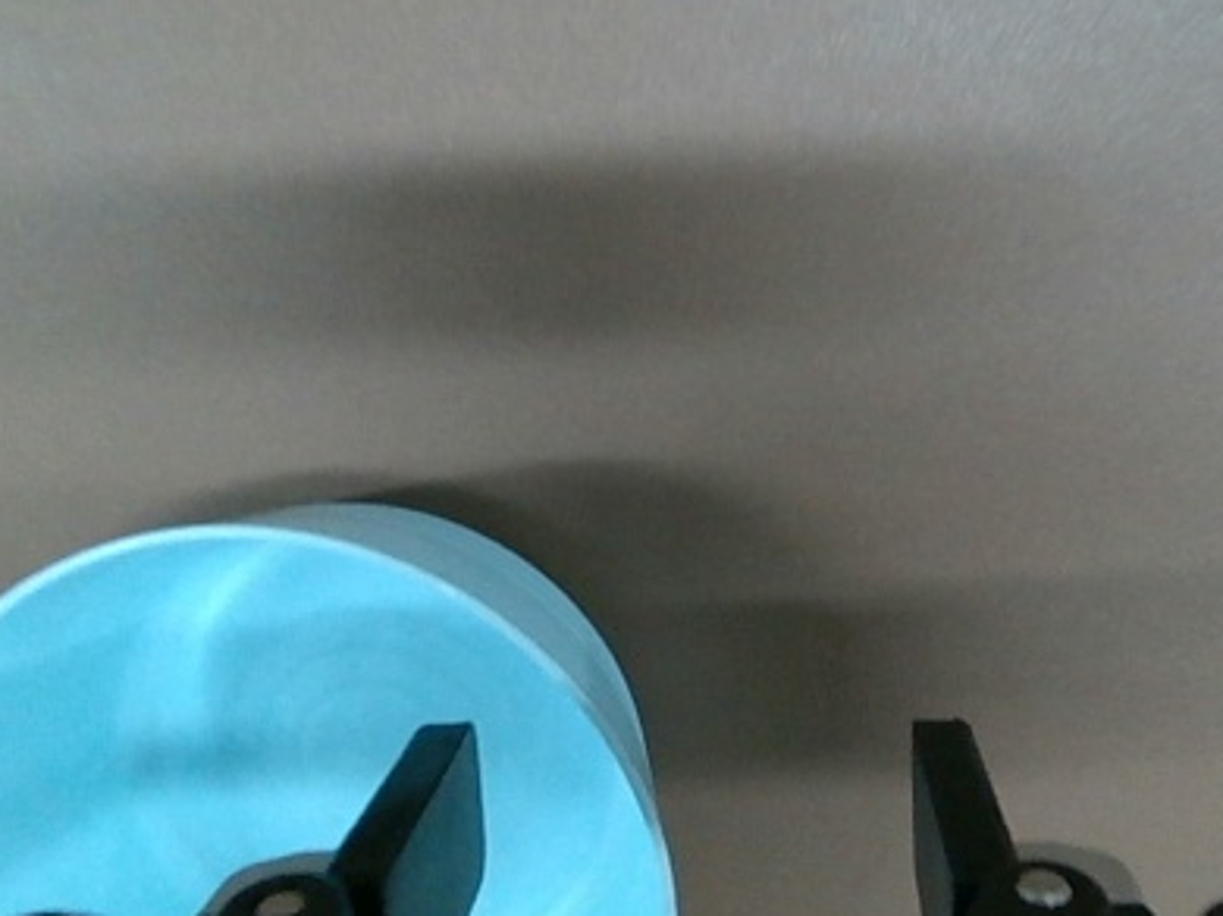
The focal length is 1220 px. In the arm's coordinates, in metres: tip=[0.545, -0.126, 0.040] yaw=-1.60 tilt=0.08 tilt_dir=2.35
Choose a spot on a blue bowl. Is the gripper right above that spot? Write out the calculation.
Blue bowl: pixel (174, 710)
Going straight down, the gripper lands at: (730, 633)
Gap right in the picture ≈ -0.100 m
Gap up in the picture ≈ -0.013 m
Picture right, in the arm's axes = (cos(yaw), sin(yaw)) = (cos(-1.60), sin(-1.60)) = (-0.029, -1.000)
Picture up, in the arm's axes = (-sin(yaw), cos(yaw)) = (1.000, -0.029)
Move = gap right × picture right + gap up × picture up = -0.100 × (-0.029, -1.000) + (-0.013) × (1.000, -0.029) = (-0.010, 0.100) m
New position = tip + move = (0.545, -0.126) + (-0.010, 0.100) = (0.535, -0.026) m
Distance to move = √((-0.010)² + 0.100²) = 0.100 m
Lined up (within 0.02 m)? 0.100 ≥ 0.02, so no
